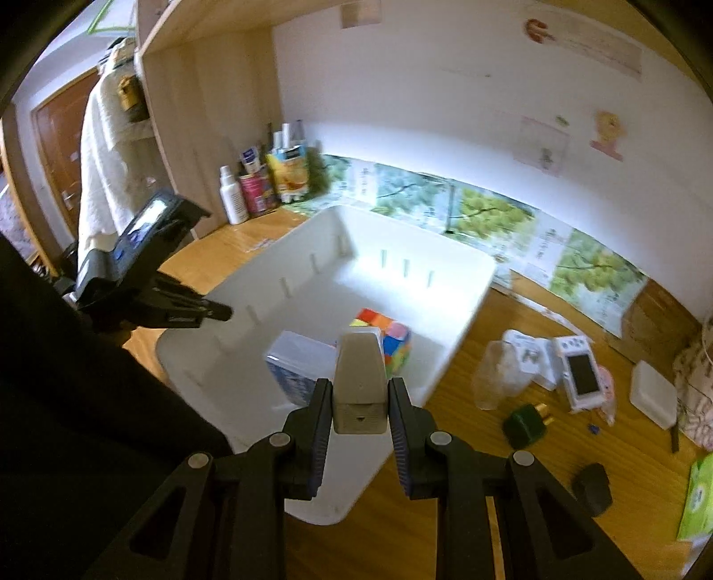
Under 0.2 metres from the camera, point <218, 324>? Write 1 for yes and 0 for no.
0

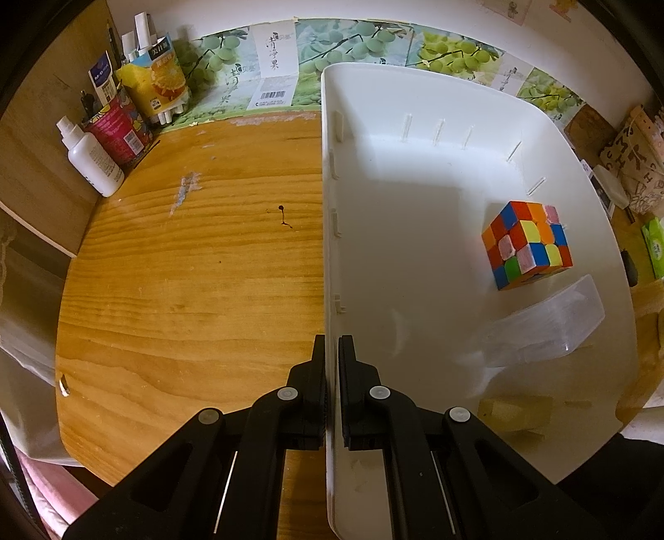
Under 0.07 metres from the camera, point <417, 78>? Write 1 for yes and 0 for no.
0

